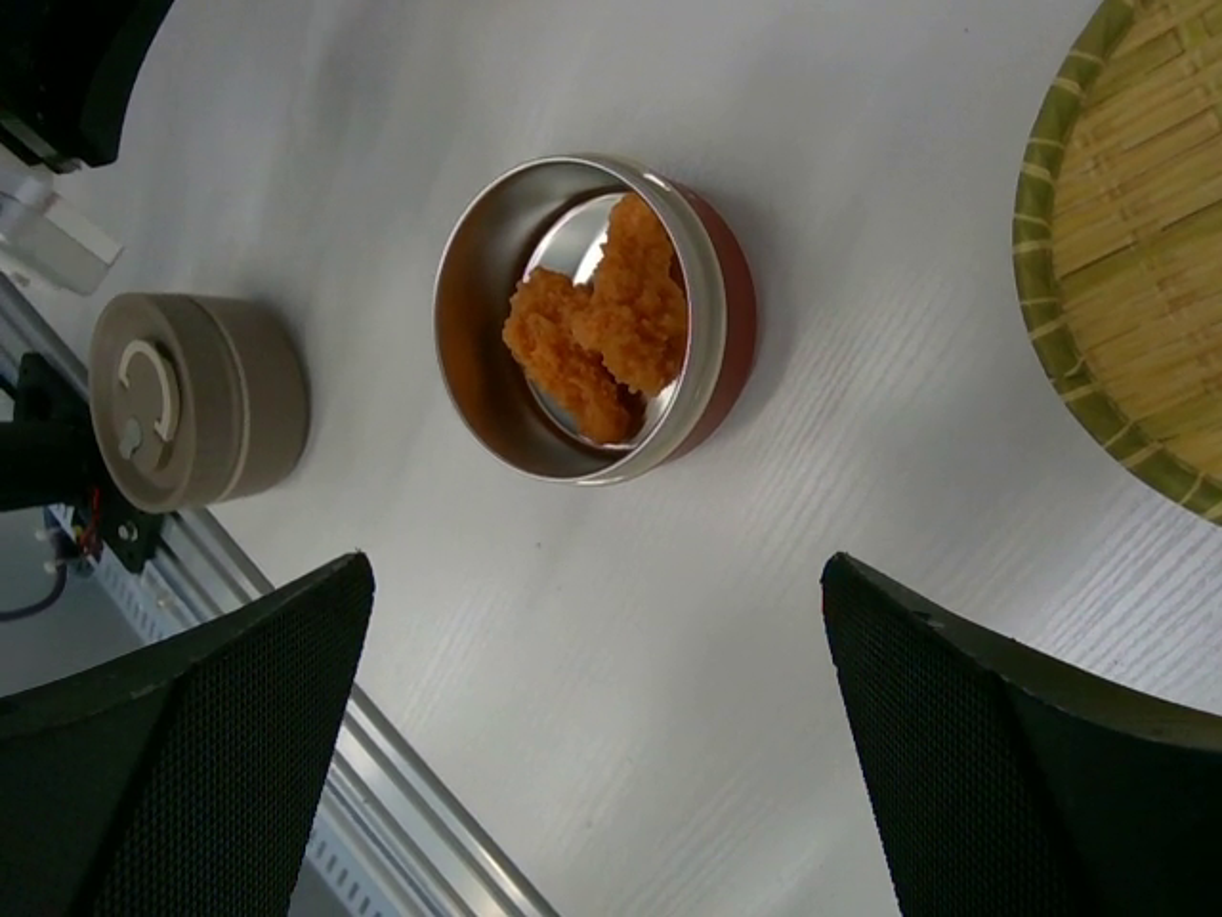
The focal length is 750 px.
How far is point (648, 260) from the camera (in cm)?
26.1
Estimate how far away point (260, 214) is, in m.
0.41
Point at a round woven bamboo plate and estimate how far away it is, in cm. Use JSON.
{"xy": [1117, 211], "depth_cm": 20.1}
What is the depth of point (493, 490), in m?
0.35
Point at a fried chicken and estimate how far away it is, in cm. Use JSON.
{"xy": [569, 373], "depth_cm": 27.5}
